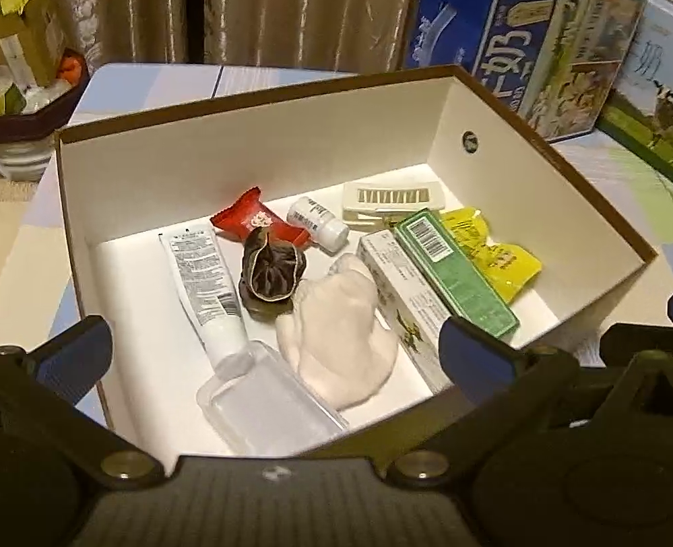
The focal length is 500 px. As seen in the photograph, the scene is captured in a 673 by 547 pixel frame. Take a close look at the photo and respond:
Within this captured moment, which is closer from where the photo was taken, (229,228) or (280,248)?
(280,248)

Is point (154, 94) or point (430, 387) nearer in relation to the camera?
point (430, 387)

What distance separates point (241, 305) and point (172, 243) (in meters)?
0.076

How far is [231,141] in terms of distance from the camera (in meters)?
0.360

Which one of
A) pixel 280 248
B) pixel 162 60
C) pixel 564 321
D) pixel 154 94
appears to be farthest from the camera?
pixel 162 60

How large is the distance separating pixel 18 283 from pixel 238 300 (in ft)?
0.587

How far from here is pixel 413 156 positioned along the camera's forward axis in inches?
19.05

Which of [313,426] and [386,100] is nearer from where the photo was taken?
[313,426]

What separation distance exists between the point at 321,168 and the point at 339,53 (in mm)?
1206

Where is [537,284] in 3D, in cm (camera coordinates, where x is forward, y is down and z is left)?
(41.2, 1.4, -17.4)

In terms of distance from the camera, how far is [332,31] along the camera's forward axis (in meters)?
1.420

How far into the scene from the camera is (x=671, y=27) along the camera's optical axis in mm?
464

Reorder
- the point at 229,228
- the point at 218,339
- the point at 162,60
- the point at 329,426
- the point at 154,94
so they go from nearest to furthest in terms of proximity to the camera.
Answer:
the point at 329,426, the point at 218,339, the point at 229,228, the point at 154,94, the point at 162,60

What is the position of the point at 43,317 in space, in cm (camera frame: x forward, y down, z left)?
(32.7, 3.9, 21.4)

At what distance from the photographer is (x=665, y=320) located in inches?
16.60

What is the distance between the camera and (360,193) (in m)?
0.425

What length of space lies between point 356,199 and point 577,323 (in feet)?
0.705

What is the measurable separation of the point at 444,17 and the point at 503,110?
10.7 cm

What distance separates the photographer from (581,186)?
34.3 cm

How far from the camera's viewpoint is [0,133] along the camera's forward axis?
0.820 m

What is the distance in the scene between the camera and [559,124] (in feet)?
1.810

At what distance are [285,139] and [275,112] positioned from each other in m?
0.030

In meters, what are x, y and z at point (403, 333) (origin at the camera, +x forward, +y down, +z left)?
(0.360, 0.043, -0.048)
